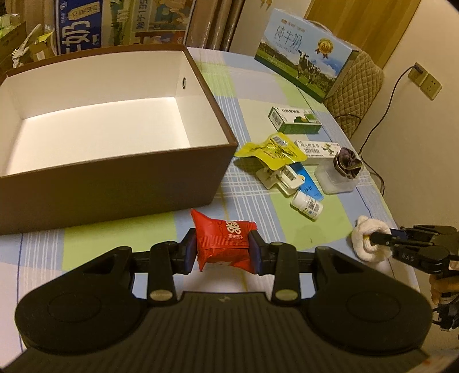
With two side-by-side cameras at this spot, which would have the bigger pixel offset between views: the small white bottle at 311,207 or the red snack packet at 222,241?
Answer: the red snack packet
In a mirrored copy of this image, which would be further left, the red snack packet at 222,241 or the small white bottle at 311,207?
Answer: the small white bottle
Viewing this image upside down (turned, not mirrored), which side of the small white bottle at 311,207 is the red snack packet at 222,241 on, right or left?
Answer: right
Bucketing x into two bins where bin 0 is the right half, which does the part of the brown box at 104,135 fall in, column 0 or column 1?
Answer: column 1
